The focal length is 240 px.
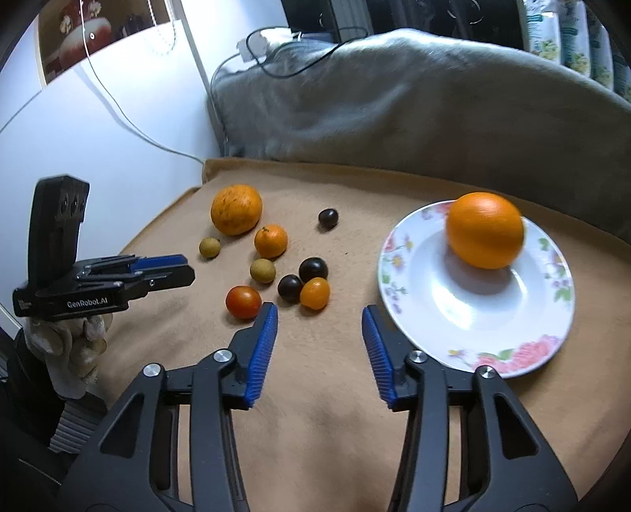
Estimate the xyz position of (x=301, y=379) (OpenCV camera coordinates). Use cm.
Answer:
(-1.2, 9.8, 16.3)

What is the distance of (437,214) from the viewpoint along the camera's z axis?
218mm

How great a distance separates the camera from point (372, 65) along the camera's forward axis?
0.214 meters

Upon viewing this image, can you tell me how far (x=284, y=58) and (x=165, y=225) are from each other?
351 millimetres

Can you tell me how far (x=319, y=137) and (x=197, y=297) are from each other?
256mm

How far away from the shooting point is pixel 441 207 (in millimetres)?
219

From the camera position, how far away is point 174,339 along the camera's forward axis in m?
0.210

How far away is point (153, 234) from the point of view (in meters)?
0.377

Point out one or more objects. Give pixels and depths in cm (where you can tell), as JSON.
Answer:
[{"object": "white floral plate", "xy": [465, 315], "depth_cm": 16.2}, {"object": "white wall", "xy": [118, 130]}]

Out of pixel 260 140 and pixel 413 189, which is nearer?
pixel 413 189

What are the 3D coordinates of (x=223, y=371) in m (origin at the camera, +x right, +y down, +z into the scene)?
(-0.031, 0.040, 0.069)

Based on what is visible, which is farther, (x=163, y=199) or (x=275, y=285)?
(x=163, y=199)

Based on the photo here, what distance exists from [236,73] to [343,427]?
1.799 feet

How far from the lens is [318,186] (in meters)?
0.343

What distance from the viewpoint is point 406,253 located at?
20.0cm

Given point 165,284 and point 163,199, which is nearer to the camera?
point 165,284

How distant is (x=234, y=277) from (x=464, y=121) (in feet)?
1.000

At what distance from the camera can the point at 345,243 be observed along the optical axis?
0.253 meters
